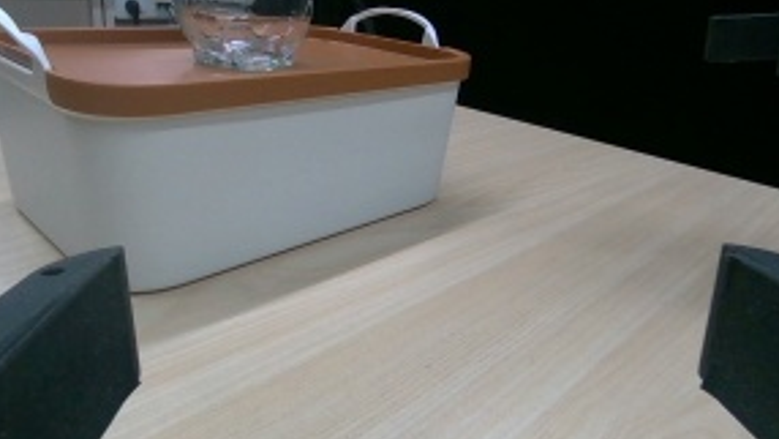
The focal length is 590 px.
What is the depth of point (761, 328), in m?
0.086
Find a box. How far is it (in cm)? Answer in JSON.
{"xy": [189, 162], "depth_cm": 25.6}
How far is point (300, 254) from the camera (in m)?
0.322
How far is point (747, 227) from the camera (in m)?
0.415
